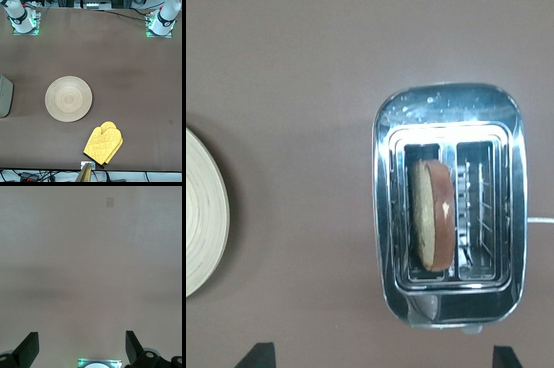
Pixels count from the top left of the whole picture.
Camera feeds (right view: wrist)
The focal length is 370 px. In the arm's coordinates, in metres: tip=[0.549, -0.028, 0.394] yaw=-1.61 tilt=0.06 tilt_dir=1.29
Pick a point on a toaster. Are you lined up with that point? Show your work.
Toaster: pixel (448, 113)
Going straight down, the gripper lands at: (411, 254)
Offset right in the image ≈ 0.038 m
Offset up in the image ≈ 0.142 m
Image right, in the arm's axes = (cos(yaw), sin(yaw)) = (cos(-1.61), sin(-1.61)) = (-0.039, -0.999)
Image up, in the arm's axes = (-sin(yaw), cos(yaw)) = (0.999, -0.039)
Move = offset right × image right + offset up × image up = 0.038 × (-0.039, -0.999) + 0.142 × (0.999, -0.039) = (0.140, -0.043) m
New position = tip + move = (0.549, -0.028) + (0.140, -0.043) = (0.689, -0.071) m
Length of the move = √(0.140² + (-0.043)²) = 0.146 m
Lined up (within 0.02 m)? 0.146 ≥ 0.02, so no
